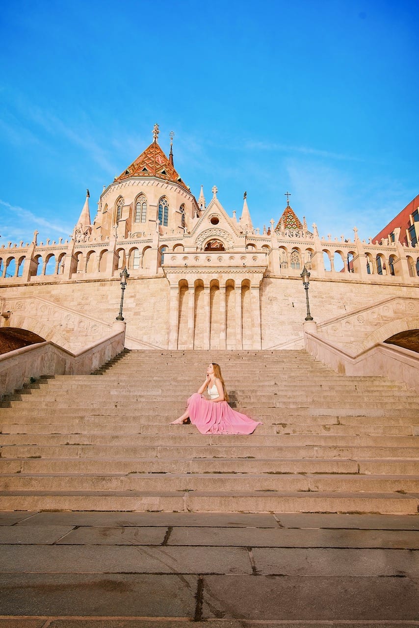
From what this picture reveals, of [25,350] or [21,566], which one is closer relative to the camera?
[21,566]

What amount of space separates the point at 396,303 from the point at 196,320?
13075mm

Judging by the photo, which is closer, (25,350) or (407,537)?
(407,537)

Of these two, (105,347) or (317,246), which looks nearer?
(105,347)

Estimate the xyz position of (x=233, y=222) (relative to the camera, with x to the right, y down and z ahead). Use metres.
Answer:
(1.90, -7.32, 29.48)

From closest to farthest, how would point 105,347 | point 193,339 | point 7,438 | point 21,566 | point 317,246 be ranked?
point 21,566, point 7,438, point 105,347, point 193,339, point 317,246

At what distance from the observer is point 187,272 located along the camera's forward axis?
22.9 metres

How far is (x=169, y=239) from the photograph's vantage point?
29797 millimetres

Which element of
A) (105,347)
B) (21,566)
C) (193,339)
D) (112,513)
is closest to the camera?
(21,566)

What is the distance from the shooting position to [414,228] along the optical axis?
41.9 metres

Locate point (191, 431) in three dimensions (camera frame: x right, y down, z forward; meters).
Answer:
(-0.31, 2.03, 6.36)

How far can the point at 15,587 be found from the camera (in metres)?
2.29

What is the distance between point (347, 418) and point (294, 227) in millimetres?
45435

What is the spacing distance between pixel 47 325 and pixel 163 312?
7.38 m

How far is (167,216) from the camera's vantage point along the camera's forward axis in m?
37.9

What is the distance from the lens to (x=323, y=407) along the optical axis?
7863mm

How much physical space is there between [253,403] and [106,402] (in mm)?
3255

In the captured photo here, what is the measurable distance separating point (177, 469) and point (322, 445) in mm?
2398

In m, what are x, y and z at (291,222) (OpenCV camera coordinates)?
(11.16, -12.50, 50.31)

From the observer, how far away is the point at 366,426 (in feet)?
21.5

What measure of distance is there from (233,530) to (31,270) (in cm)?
2843

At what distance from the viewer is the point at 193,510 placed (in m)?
4.06

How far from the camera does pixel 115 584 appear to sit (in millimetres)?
2330
